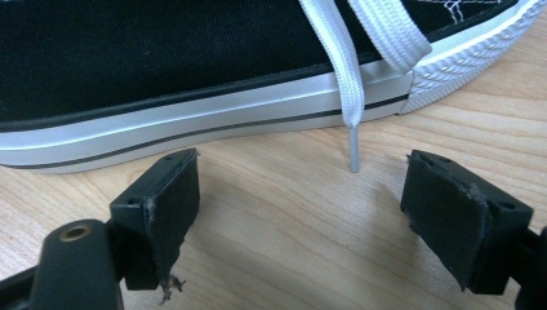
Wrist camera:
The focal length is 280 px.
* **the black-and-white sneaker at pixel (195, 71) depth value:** 8.7cm
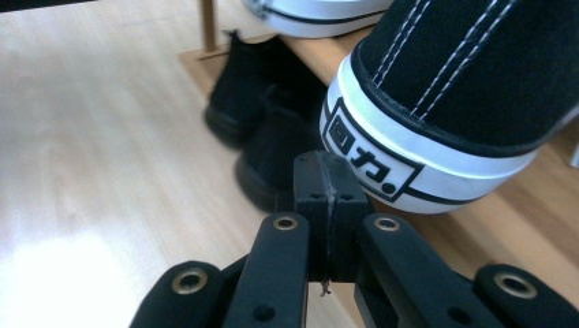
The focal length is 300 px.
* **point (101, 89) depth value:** 37.7cm
